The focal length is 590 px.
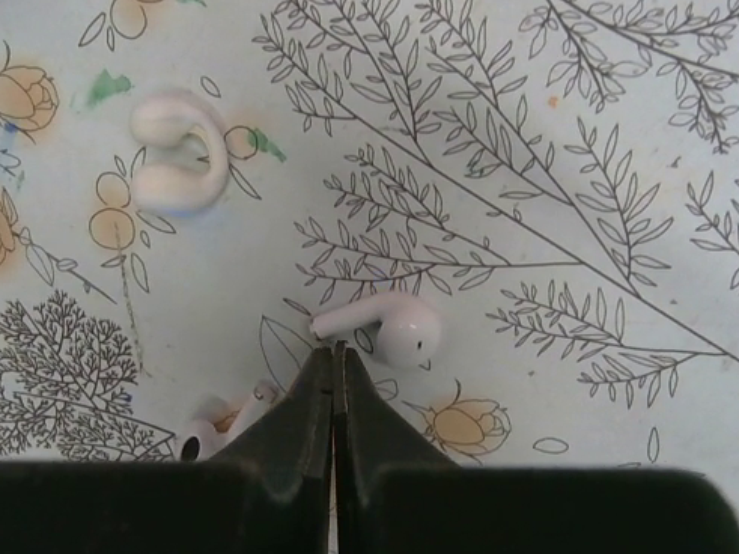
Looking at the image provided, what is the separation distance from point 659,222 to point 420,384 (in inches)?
2.66

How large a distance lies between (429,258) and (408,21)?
0.175ft

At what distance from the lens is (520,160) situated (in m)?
0.14

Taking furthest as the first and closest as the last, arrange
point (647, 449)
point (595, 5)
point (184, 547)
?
point (647, 449) → point (595, 5) → point (184, 547)

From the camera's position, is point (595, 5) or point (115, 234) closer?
point (595, 5)

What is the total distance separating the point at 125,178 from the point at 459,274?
8.7cm

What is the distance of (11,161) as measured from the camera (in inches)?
5.87

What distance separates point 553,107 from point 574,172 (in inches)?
0.59

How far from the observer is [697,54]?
4.99 inches

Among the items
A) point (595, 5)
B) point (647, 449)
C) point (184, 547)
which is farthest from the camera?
point (647, 449)

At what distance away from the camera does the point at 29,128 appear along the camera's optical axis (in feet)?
0.48

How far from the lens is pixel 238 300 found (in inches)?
5.96

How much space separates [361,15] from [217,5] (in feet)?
0.11

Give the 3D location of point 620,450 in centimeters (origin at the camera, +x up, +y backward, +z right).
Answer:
(-4.4, -15.0, 6.3)

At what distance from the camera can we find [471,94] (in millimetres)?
133

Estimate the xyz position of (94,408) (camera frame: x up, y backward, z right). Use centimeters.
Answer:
(-3.8, -16.4, -7.9)

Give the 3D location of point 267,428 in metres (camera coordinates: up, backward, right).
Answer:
(-0.024, -0.092, -0.016)

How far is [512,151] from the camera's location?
0.14 m

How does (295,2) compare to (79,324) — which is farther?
(79,324)

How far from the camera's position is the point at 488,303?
0.474 ft

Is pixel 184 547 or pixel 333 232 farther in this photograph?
pixel 333 232

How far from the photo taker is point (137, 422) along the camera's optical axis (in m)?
0.16

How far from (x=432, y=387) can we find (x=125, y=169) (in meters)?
0.10
